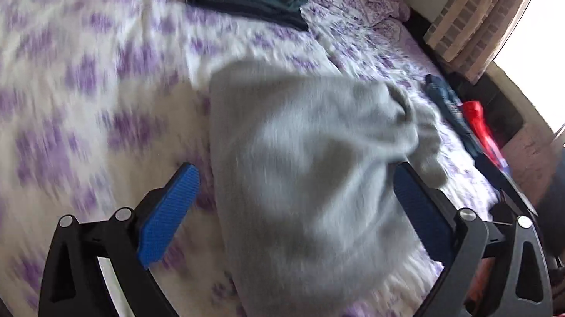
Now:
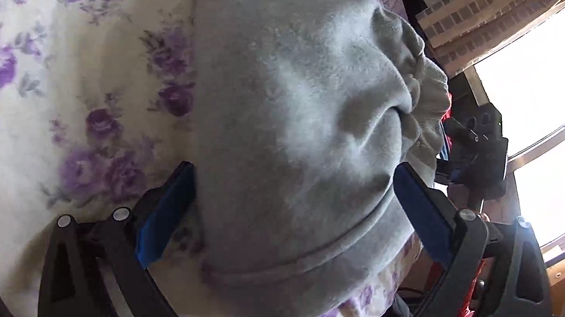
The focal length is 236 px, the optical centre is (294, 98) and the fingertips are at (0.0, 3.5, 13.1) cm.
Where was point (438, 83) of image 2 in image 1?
[429, 123]
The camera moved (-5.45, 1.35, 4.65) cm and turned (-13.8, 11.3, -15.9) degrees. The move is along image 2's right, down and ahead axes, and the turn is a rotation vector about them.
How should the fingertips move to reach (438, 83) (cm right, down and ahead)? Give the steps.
Same point in image 1: (429, 123)
Lens distortion: too large to triangulate
Depth by eye ≈ 19.4 cm
Right of the camera ≈ 13.7 cm
Down from the camera ≈ -1.5 cm
Offset = (right, down, depth) - fingertips = (13.7, -1.5, 19.4) - (0.0, 3.5, 13.1) = (13.7, -5.0, 6.3) cm
Is that point where the fingertips would close? no
